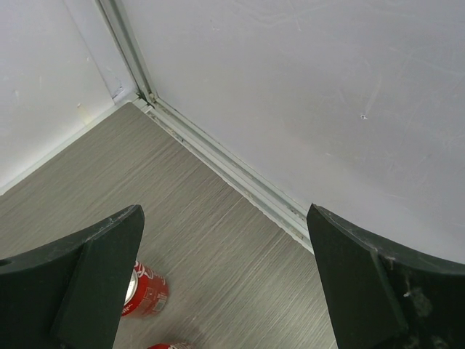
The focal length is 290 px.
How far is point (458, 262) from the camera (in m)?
0.308
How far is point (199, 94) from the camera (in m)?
0.472
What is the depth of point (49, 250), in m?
0.087
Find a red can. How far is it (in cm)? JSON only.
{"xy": [145, 291], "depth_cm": 31.8}
